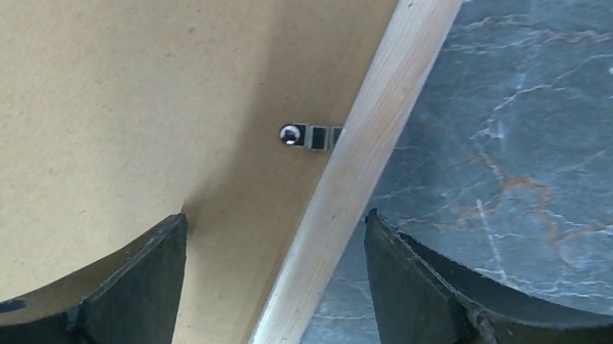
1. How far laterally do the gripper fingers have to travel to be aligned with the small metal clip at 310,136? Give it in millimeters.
right 12 mm
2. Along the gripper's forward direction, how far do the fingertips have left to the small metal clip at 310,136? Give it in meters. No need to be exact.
0.02 m
